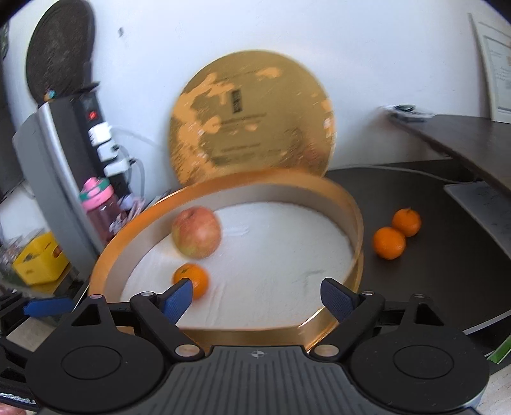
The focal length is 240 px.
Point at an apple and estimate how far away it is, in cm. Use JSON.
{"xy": [195, 228], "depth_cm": 32.2}
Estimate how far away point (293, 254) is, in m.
0.319
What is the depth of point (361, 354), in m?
0.051
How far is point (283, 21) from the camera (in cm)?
37.9
